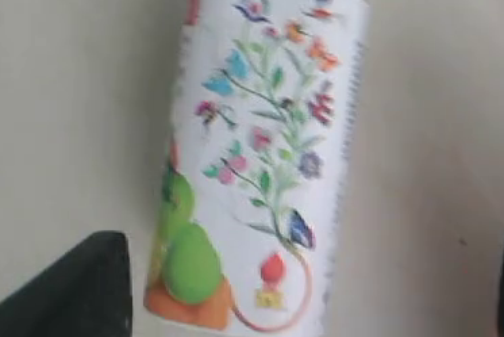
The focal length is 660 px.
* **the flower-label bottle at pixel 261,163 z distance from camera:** 8 inches
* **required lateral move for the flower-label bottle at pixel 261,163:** left
